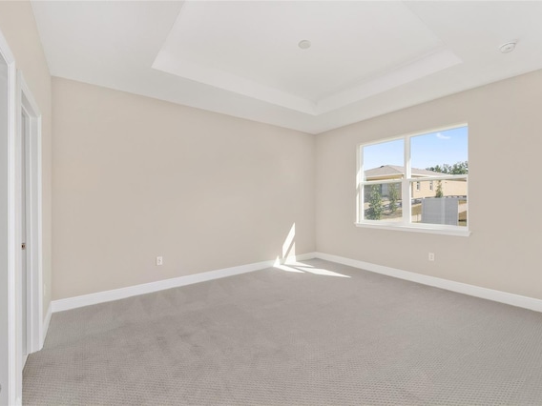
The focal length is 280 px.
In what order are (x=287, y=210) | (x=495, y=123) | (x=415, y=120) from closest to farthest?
(x=495, y=123)
(x=415, y=120)
(x=287, y=210)

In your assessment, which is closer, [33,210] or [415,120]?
[33,210]

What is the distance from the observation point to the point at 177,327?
2.70m

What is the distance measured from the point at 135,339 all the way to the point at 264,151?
11.3 ft

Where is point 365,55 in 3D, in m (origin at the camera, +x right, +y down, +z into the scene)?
(1.10, -1.70, 3.14)

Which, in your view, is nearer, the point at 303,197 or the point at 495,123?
the point at 495,123

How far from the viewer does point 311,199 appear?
566 cm

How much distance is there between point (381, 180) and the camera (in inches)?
182

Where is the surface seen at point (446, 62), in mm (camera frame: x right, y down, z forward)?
(1912, -1534, 2937)

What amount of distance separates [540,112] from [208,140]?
409 cm

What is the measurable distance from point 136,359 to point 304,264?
11.1 feet

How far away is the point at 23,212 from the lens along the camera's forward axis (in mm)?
2286

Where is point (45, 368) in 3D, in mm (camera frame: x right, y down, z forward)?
(-1641, 1207, 2071)

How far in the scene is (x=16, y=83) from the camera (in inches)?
64.6

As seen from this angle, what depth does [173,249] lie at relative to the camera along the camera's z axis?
3907mm

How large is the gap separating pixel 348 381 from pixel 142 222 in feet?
9.92

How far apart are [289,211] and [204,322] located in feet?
9.46

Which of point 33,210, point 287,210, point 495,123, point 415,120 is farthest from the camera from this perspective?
point 287,210

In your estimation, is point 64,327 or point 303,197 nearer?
point 64,327

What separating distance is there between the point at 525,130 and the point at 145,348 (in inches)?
174

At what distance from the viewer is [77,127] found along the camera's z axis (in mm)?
3262

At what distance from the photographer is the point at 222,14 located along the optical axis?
249cm

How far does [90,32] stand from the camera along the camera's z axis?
2421 mm
